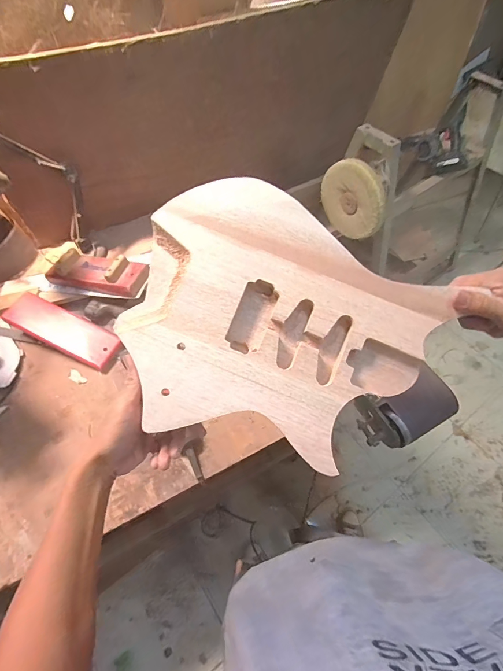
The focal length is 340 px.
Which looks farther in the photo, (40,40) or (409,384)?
(40,40)

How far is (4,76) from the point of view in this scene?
70.4cm

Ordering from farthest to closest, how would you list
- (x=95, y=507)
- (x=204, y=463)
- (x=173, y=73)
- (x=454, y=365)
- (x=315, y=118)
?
1. (x=454, y=365)
2. (x=315, y=118)
3. (x=173, y=73)
4. (x=204, y=463)
5. (x=95, y=507)

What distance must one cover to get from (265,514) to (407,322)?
1.143 meters

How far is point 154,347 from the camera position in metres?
0.369

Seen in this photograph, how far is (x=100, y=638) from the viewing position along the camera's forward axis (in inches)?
41.97

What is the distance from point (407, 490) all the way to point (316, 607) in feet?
4.123

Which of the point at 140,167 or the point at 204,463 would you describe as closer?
the point at 204,463

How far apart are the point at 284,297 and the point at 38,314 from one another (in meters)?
0.762

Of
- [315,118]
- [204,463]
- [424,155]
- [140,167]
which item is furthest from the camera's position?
[424,155]

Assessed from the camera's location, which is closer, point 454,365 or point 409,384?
point 409,384

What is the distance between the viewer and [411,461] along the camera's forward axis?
139.3cm

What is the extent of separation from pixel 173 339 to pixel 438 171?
4.809 ft

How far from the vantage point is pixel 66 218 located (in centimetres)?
104.5

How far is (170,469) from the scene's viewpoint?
721 millimetres

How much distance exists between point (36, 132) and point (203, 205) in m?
0.697

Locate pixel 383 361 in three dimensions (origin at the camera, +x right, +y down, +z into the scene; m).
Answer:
(0.154, 0.030, 0.393)

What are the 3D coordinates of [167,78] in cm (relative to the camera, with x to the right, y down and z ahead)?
(-20.7, -63.8, 83.7)

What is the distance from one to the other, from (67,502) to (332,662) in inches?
10.40

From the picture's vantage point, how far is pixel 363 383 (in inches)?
15.43

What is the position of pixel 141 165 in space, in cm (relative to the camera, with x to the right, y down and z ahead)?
(-31.0, -47.9, 94.9)

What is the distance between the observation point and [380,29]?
104.7 cm

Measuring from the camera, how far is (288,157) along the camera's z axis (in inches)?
50.91
